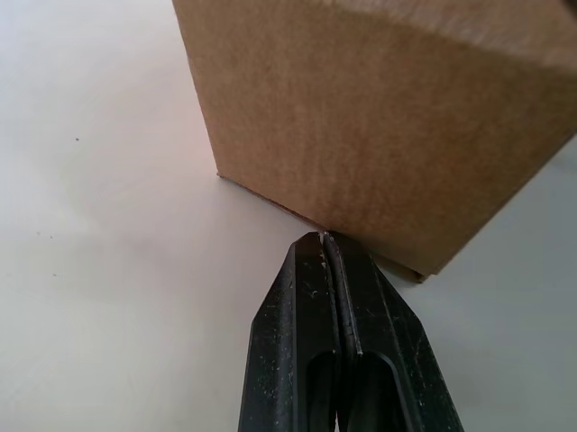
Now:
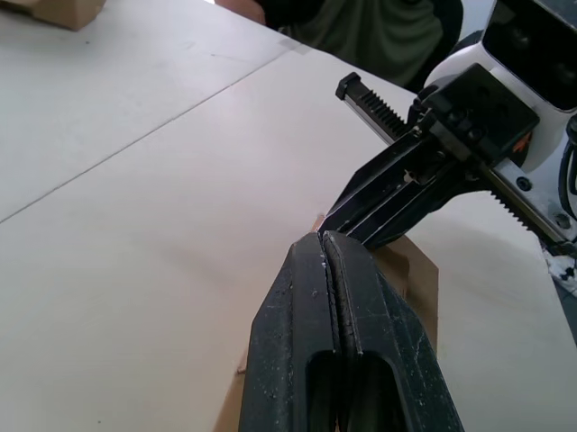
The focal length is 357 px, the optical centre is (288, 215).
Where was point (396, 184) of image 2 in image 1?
moved
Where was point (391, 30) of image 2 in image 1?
out of view
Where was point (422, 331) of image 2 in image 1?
on the gripper
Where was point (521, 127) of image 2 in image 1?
out of view
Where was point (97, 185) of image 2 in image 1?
out of view
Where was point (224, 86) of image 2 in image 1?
out of view
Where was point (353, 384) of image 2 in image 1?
on the gripper
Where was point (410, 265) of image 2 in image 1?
moved
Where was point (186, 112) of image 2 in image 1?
out of view
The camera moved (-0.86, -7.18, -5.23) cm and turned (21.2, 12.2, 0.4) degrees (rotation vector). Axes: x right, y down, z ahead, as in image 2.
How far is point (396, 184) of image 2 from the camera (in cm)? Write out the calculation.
Same point in image 1: it moved, so can't triangulate
Estimated depth ≈ 13.4 cm
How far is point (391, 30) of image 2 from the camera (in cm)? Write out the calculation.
Same point in image 1: out of view, so can't triangulate
Estimated depth ≈ 83.4 cm
